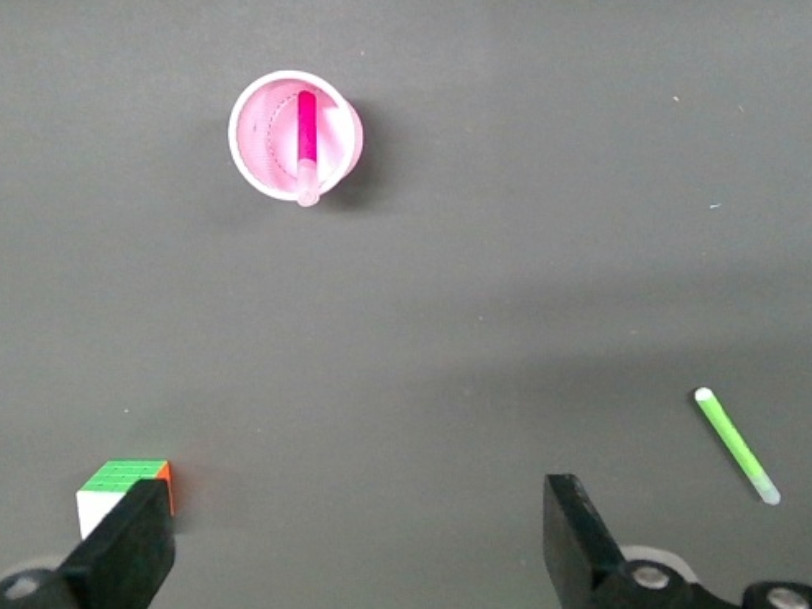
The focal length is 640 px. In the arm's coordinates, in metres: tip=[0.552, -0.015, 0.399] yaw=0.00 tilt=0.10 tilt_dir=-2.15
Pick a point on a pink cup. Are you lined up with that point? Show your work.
Pink cup: pixel (261, 130)
Spot straight below the gripper: (414, 269)
Offset right in the picture ≈ -0.120 m
Offset up in the picture ≈ 0.121 m
Picture right, in the arm's axes = (cos(yaw), sin(yaw)) = (cos(0.00), sin(0.00)) = (1.000, 0.000)
Picture up, in the arm's axes = (-sin(yaw), cos(yaw)) = (0.000, 1.000)
Move = offset right × picture right + offset up × picture up = -0.120 × (1.000, 0.000) + 0.121 × (0.000, 1.000) = (-0.120, 0.121) m
Target = tip + move = (0.552, -0.015) + (-0.120, 0.121) = (0.432, 0.106) m
Distance to move = √((-0.120)² + 0.121²) = 0.170 m
Lined up (within 0.02 m)? 0.170 ≥ 0.02, so no
